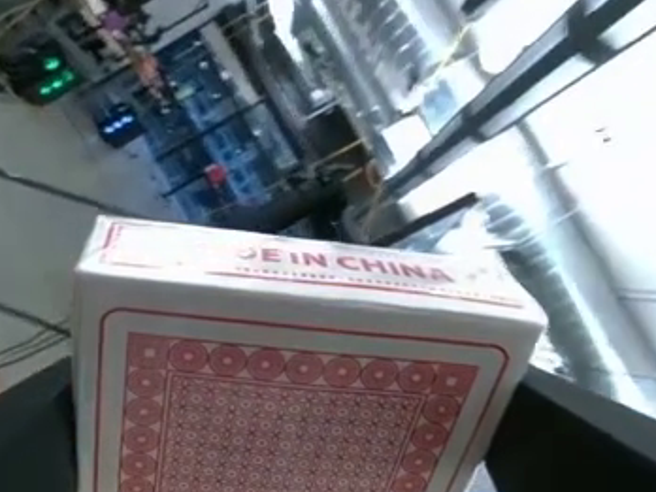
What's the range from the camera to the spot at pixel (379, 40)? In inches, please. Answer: 198.2 in from the camera.
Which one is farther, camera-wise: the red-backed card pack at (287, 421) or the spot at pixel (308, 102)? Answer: It's the spot at pixel (308, 102).
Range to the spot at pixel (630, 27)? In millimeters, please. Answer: Around 1999 mm.
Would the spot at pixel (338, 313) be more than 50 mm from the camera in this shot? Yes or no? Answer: Yes
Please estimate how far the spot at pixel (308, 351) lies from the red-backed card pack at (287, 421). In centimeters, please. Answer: Roughly 1.3 cm.
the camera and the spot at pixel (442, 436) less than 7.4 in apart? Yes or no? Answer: Yes
